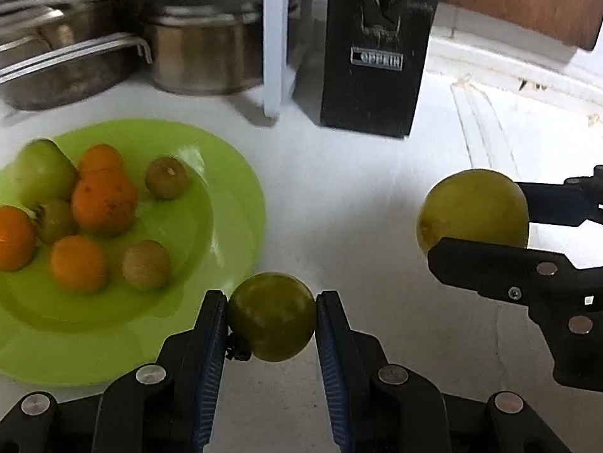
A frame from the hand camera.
Sweeping your eyes across the image from left to right, which do you reach first, the small dark-green round fruit @ (273, 311) or the green apple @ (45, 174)?
The green apple.
Which edge of the image, left or right, should be trimmed inward to remove the green apple while keeping the small dark-green round fruit @ (273, 311)?
Left.
Suppose a depth sensor read the small dark-green round fruit @ (273, 311) as exactly as far away as the green apple, and the reading for the green apple was accurate. Was the reading for the small dark-green round fruit @ (273, 311) too high or too low?
Too high.
Would shoving the green plate @ (41, 334) leftward bring it closer to the middle of the picture?
No.
